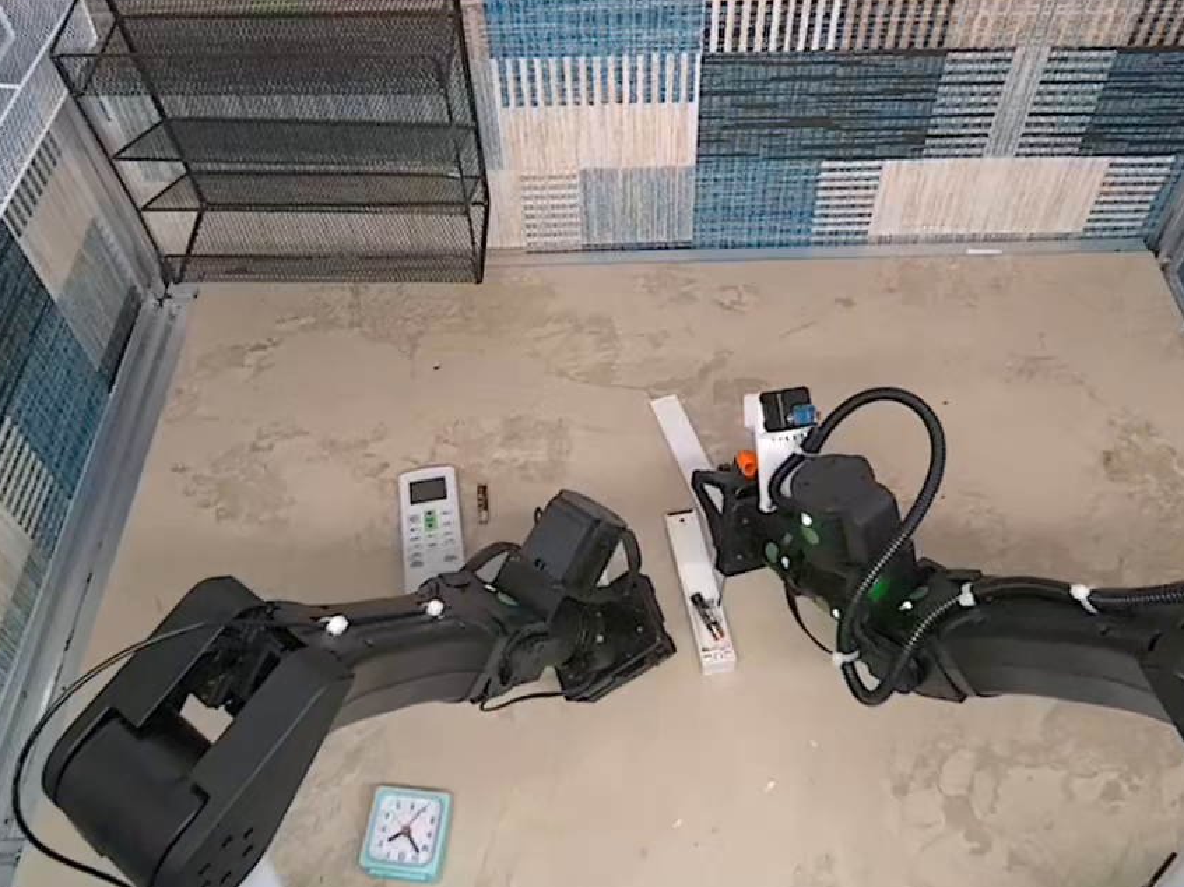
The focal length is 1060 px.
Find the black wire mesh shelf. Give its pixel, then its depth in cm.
(267, 123), 112.9 cm
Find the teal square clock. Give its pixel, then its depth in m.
(406, 827), 0.816 m
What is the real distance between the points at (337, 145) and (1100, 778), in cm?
94.6
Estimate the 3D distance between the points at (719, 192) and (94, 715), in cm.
89.6
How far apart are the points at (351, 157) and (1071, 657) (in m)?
0.890
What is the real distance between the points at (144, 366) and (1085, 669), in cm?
100.1
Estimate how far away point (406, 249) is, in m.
1.260
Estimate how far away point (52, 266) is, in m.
1.061
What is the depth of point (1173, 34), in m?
1.081
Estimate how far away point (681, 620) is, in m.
0.941
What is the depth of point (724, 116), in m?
1.153
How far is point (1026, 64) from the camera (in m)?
1.114
